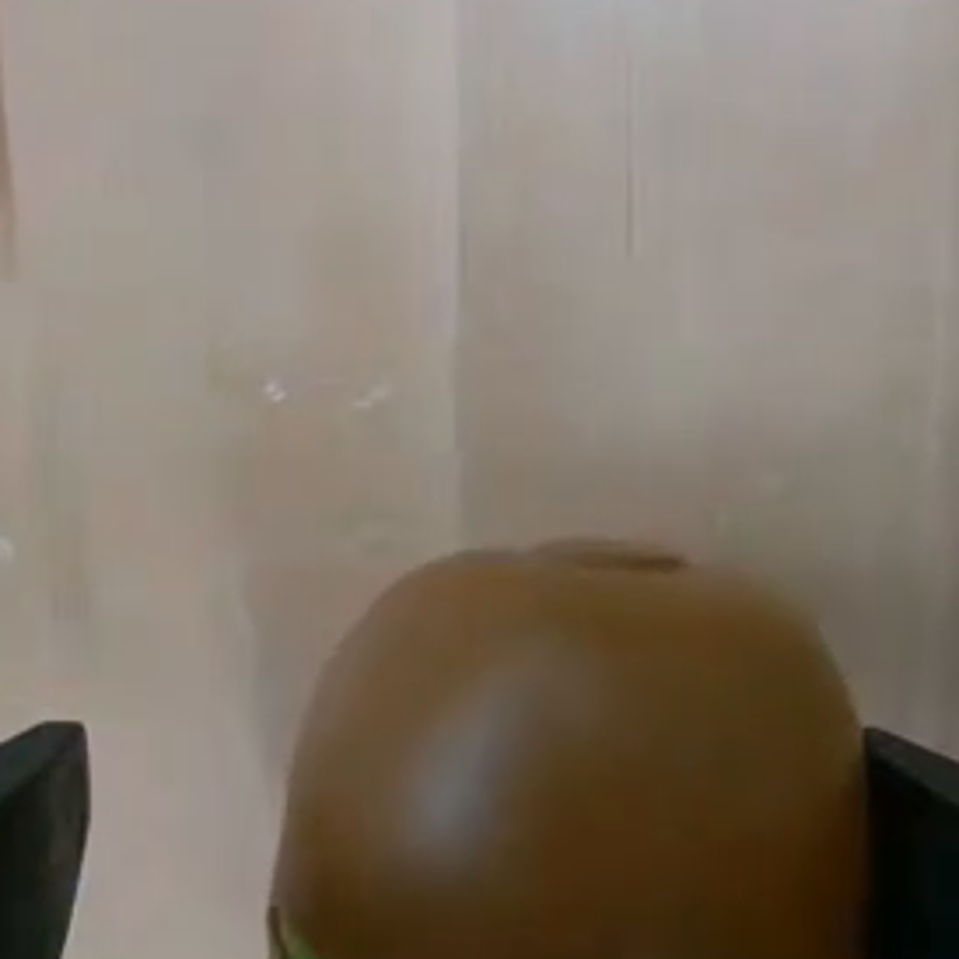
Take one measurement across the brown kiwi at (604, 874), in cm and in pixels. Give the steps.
Actual size ≈ 5.0 cm
Endpoints: (278, 874), (869, 874)
Apparent size = 869 - 278 = 591 px
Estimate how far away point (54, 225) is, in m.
0.107
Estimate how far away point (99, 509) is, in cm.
11.5
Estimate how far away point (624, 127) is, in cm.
10.2
